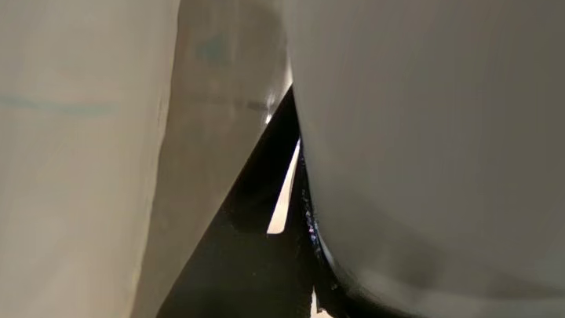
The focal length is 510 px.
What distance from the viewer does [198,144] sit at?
0.411 metres

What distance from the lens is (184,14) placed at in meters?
0.423

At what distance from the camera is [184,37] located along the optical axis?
42.0 centimetres

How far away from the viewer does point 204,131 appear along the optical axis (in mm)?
410
